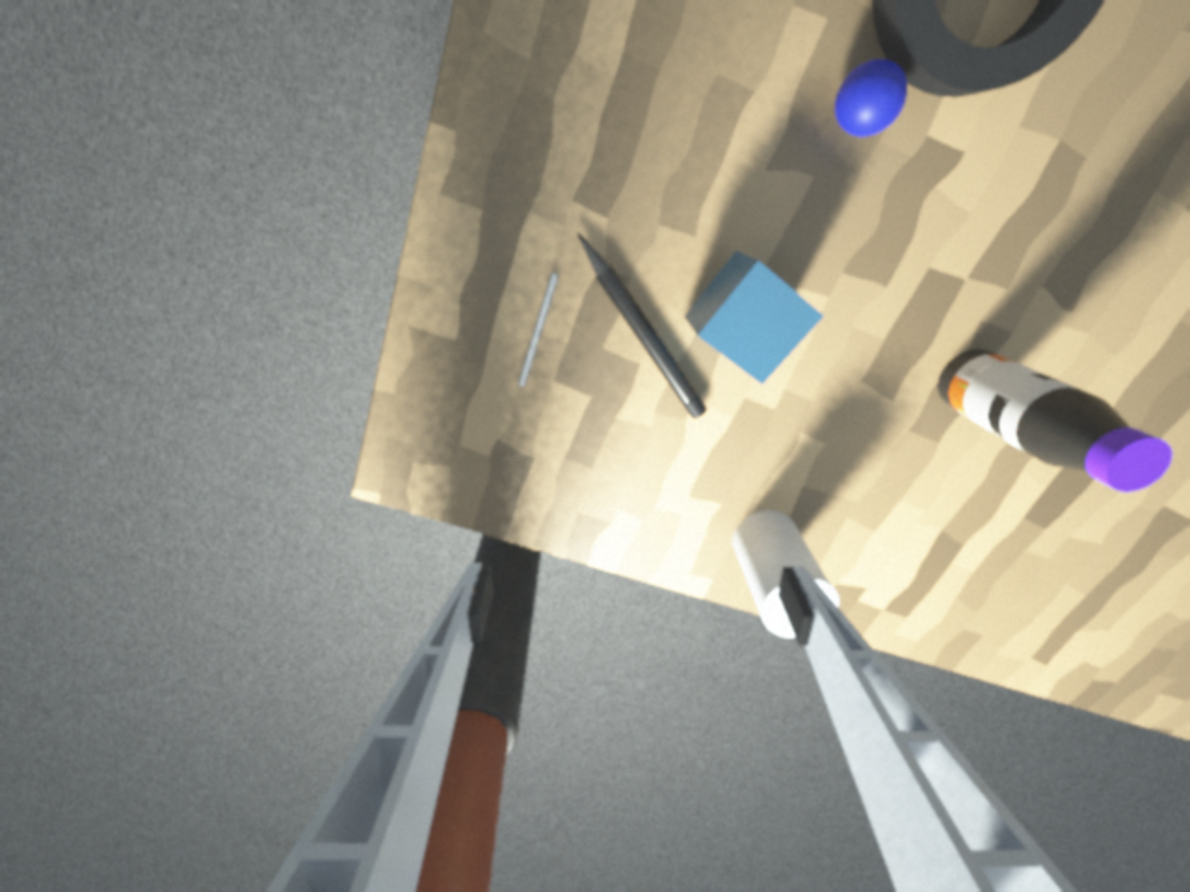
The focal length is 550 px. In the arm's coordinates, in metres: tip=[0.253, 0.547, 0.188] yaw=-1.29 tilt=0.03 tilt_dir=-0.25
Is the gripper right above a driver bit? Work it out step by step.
Driver bit: at (538, 327)
Spot straight below the gripper: (606, 328)
Gap right in the image ≈ -0.045 m
Gap up in the image ≈ 0.002 m
Image right, in the arm's axes = (cos(yaw), sin(yaw)) = (cos(-1.29), sin(-1.29)) = (0.277, -0.961)
Image up, in the arm's axes = (-sin(yaw), cos(yaw)) = (0.961, 0.277)
Move = gap right × image right + gap up × image up = -0.045 × (0.277, -0.961) + 0.002 × (0.961, 0.277) = (-0.011, 0.044) m
New position = tip + move = (0.253, 0.547) + (-0.011, 0.044) = (0.242, 0.591) m
Length of the move = √((-0.011)² + 0.044²) = 0.045 m
Lined up (within 0.02 m)? 0.045 ≥ 0.02, so no
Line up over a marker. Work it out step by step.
Marker: at (644, 331)
Spot straight below the gripper: (606, 328)
Gap right in the image ≈ 0.025 m
Gap up in the image ≈ 0.001 m
Image right, in the arm's axes = (cos(yaw), sin(yaw)) = (cos(-1.29), sin(-1.29)) = (0.277, -0.961)
Image up, in the arm's axes = (-sin(yaw), cos(yaw)) = (0.961, 0.277)
Move = gap right × image right + gap up × image up = 0.025 × (0.277, -0.961) + 0.001 × (0.961, 0.277) = (0.008, -0.024) m
New position = tip + move = (0.253, 0.547) + (0.008, -0.024) = (0.261, 0.523) m
Length of the move = √(0.008² + (-0.024)²) = 0.025 m
Already lined up (within 0.02 m)? 0.025 ≥ 0.02, so no
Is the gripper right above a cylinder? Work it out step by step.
Cylinder: at (765, 560)
Spot straight below the gripper: (606, 328)
Gap right in the image ≈ 0.114 m
Gap up in the image ≈ -0.154 m
Image right, in the arm's axes = (cos(yaw), sin(yaw)) = (cos(-1.29), sin(-1.29)) = (0.277, -0.961)
Image up, in the arm's axes = (-sin(yaw), cos(yaw)) = (0.961, 0.277)
Move = gap right × image right + gap up × image up = 0.114 × (0.277, -0.961) + (-0.154) × (0.961, 0.277) = (-0.116, -0.152) m
New position = tip + move = (0.253, 0.547) + (-0.116, -0.152) = (0.137, 0.395) m
Length of the move = √((-0.116)² + (-0.152)²) = 0.191 m
Lined up (within 0.02 m)? 0.191 ≥ 0.02, so no
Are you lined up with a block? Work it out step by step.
Block: at (752, 316)
Spot straight below the gripper: (606, 328)
Gap right in the image ≈ 0.084 m
Gap up in the image ≈ 0.020 m
Image right, in the arm's axes = (cos(yaw), sin(yaw)) = (cos(-1.29), sin(-1.29)) = (0.277, -0.961)
Image up, in the arm's axes = (-sin(yaw), cos(yaw)) = (0.961, 0.277)
Move = gap right × image right + gap up × image up = 0.084 × (0.277, -0.961) + 0.020 × (0.961, 0.277) = (0.042, -0.075) m
New position = tip + move = (0.253, 0.547) + (0.042, -0.075) = (0.295, 0.472) m
Length of the move = √(0.042² + (-0.075)²) = 0.086 m
Lined up (within 0.02 m)? 0.086 ≥ 0.02, so no
